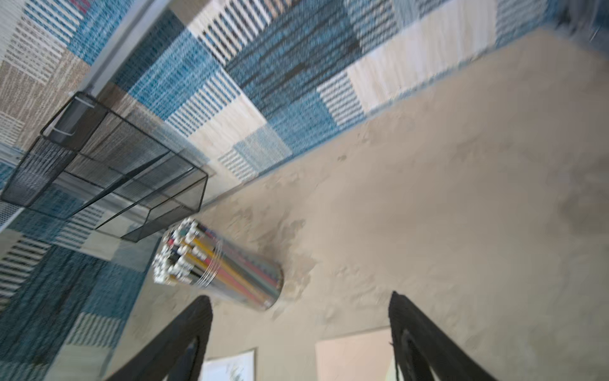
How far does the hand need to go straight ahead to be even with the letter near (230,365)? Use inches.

Around 5.3in to go.

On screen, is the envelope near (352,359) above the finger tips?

No.

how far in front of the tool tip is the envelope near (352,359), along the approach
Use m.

0.086m along the approach axis.

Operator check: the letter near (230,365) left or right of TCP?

Easy: left.

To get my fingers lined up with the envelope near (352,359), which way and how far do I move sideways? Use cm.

It's 6.6cm to the right.

